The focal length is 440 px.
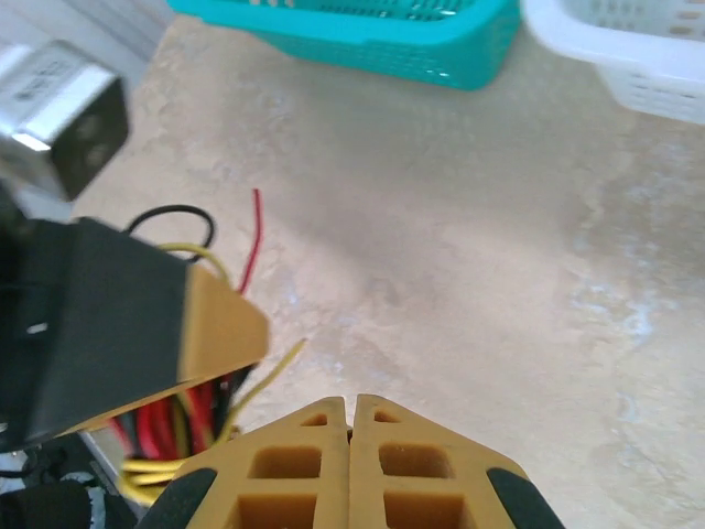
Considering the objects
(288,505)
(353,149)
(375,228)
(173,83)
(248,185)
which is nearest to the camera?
(288,505)

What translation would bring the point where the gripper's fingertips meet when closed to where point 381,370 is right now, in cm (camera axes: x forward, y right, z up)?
(19.1, 2.0, -3.8)

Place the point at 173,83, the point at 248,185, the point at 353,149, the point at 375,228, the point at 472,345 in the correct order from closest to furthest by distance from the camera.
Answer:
the point at 472,345 < the point at 375,228 < the point at 353,149 < the point at 248,185 < the point at 173,83

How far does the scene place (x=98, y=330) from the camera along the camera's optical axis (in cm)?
11.6

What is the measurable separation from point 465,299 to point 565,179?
0.094 m

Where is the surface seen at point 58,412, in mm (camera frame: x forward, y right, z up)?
(107, -73, -38)

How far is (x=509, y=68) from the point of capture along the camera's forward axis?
29.2 cm

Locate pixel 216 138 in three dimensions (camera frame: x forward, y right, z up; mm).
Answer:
(413, -127, 118)

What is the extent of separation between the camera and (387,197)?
0.313 m

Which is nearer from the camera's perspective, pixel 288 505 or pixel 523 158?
pixel 288 505

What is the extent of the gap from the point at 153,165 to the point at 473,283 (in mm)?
352

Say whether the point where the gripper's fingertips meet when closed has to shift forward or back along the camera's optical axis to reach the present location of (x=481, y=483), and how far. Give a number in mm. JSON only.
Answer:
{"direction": "back", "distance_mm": 33}

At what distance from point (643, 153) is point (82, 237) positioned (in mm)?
276

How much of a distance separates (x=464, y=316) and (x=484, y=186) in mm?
85

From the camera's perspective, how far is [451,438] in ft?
0.240

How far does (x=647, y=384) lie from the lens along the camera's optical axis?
21.9 centimetres

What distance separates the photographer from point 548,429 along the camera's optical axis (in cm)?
23.4

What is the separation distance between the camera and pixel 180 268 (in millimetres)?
130

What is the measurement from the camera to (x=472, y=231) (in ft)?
0.914

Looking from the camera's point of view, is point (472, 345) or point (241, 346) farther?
point (472, 345)

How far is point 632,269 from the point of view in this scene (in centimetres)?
23.3

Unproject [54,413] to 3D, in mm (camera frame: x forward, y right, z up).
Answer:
(107, -74, -38)

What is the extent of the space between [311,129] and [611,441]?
297 millimetres

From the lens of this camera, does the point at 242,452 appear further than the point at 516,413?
No

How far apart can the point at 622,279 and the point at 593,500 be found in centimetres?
11.6

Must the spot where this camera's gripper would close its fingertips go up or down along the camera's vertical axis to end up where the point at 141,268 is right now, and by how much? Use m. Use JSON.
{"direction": "up", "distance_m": 0.032}

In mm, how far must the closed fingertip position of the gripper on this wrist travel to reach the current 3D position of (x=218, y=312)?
61
